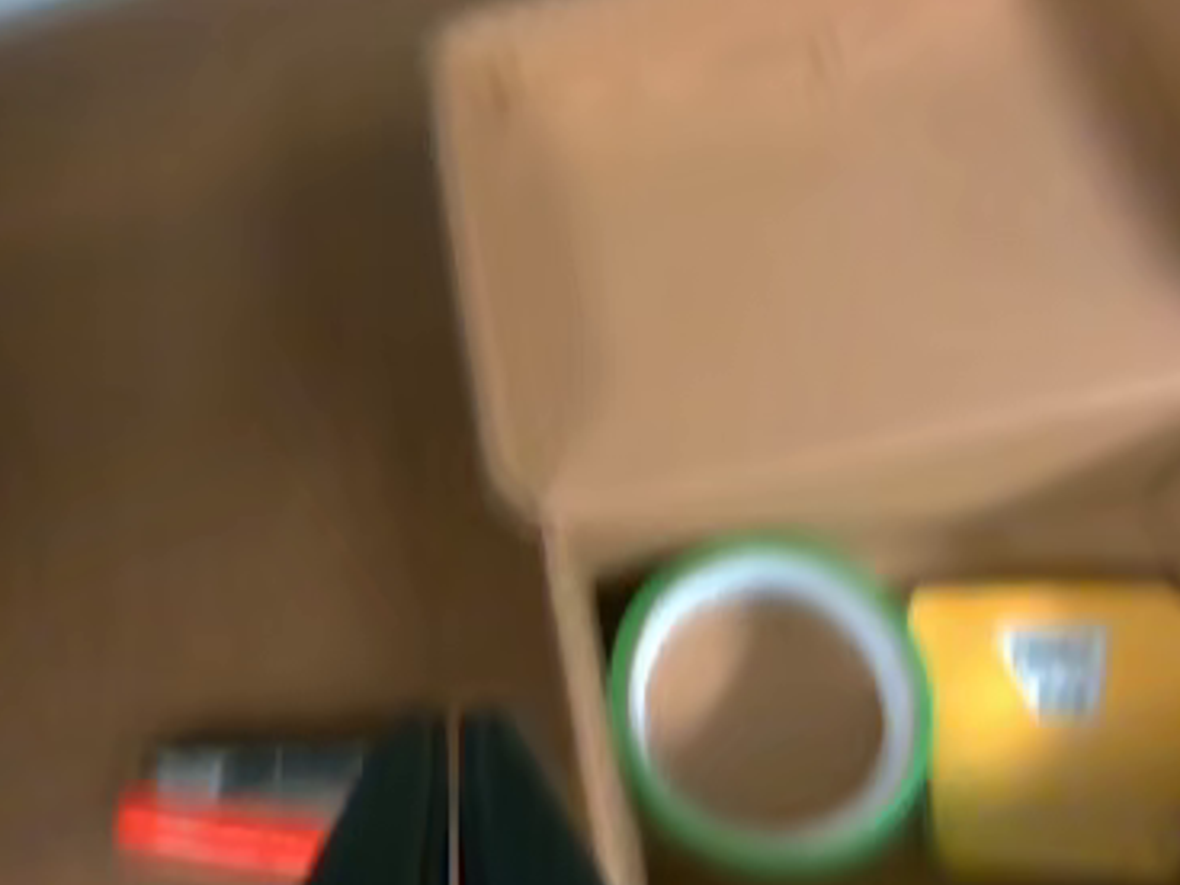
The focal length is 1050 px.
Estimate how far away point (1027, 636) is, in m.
0.32
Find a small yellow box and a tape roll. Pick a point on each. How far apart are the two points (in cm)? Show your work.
Small yellow box: at (1075, 764), depth ≈ 29.8 cm
Tape roll: at (739, 572), depth ≈ 31.2 cm
Difference across the image ≈ 10.9 cm
Depth difference = 31.2 - 29.8 = 1.4 cm
Total distance = √(difference across the image² + depth difference²) = √(10.9² + 1.4²) = 11.0 cm
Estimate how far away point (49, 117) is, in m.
0.52
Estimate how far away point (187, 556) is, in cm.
40.6
